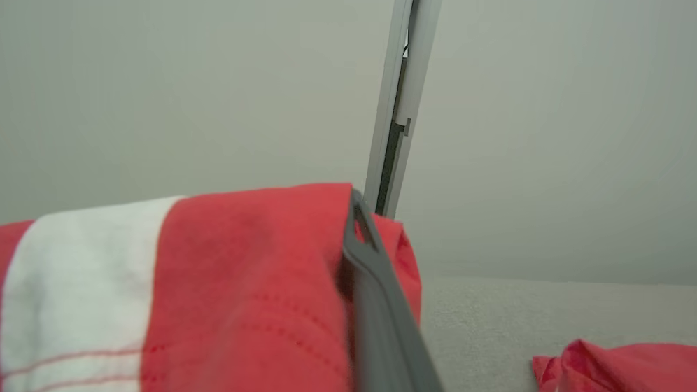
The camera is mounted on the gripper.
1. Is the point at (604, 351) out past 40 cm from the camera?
no
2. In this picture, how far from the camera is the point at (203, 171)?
The point at (203, 171) sits about 61.2 cm away.
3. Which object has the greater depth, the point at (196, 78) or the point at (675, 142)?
Farther: the point at (675, 142)
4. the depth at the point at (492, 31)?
It's 58.2 cm away.
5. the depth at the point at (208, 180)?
I'd say 62.0 cm.
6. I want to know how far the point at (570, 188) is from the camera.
It's 74.8 cm away.
